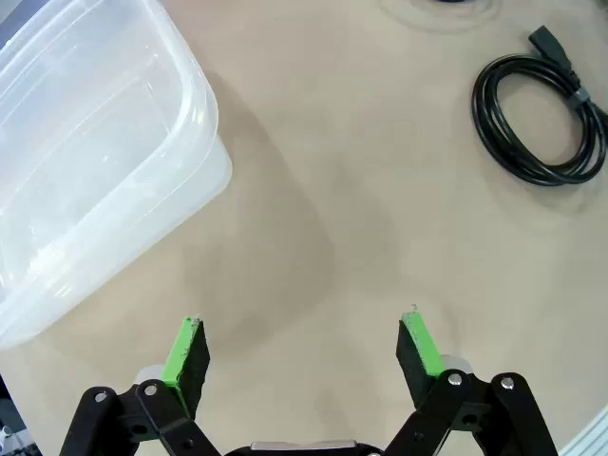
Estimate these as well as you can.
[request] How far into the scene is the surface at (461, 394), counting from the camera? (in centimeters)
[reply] 8.6 centimeters.
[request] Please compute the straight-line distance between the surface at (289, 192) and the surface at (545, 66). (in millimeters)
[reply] 254 millimeters.
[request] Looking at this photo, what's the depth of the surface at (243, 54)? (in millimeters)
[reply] 271 millimeters.
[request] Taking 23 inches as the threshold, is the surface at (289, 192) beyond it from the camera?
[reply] No.
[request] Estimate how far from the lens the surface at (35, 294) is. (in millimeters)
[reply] 157 millimeters.
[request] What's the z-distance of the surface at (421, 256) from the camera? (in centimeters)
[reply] 23.6 centimeters.
